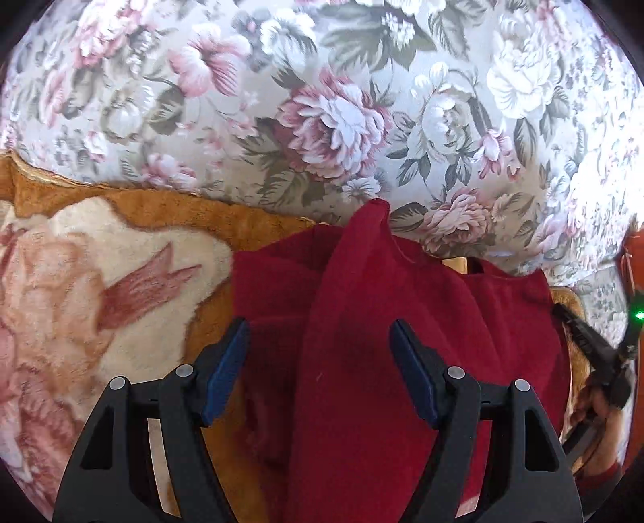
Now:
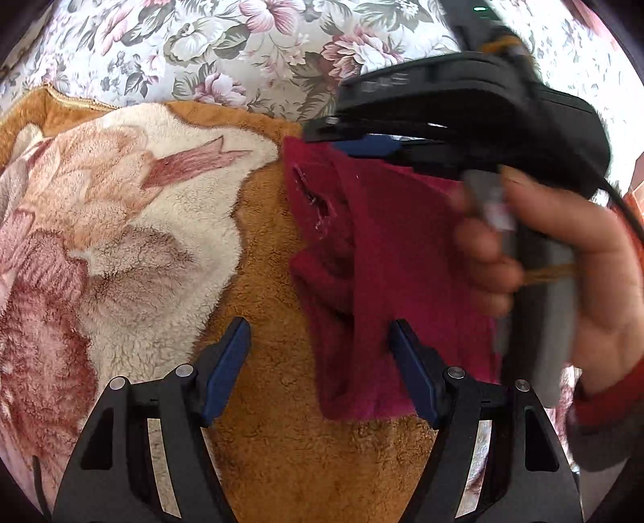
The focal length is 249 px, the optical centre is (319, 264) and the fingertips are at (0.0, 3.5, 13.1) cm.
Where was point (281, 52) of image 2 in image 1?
[225, 121]
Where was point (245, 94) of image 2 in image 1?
[195, 176]
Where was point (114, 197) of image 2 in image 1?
[74, 339]
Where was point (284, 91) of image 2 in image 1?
[238, 171]
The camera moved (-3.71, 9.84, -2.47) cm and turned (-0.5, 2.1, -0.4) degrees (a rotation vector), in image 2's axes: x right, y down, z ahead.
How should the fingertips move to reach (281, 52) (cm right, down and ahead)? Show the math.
In image 1: (225, 121)
Lens distortion: large, but it has little effect on this depth
Without the rotation = (225, 121) rotated by (0.5, -2.1, 0.4) degrees = (215, 115)
Disparity in x = 215 − 281 = -66 px
Pixels from centre = 215 − 319 = -104 px
Depth = (focal length × move right − pixels from centre × move ahead) ÷ disparity = (249 × (-3.71) − (-104) × (-2.47)) ÷ (-66) = (-923.79 − 256.88) ÷ (-66) = -1180.67 ÷ (-66) = 17.9 cm
Right of the camera ≈ -3.8 cm
Down from the camera ≈ -21.1 cm
Offset = (right, down, depth) − fingertips = (-3.8, -21.1, 17.9) − (0.0, 3.5, 13.1) = (-3.8, -24.6, 4.8) cm
Between the fingers? no
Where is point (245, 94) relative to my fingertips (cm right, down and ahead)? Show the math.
In image 1: (195, 176)
Lens distortion: too large to triangulate
Depth ≈ 20.6 cm
Right of the camera ≈ -7.6 cm
Down from the camera ≈ -17.6 cm
Offset = (right, down, depth) − fingertips = (-7.6, -17.6, 20.6) − (0.0, 3.5, 13.1) = (-7.6, -21.1, 7.5) cm
Between the fingers? no
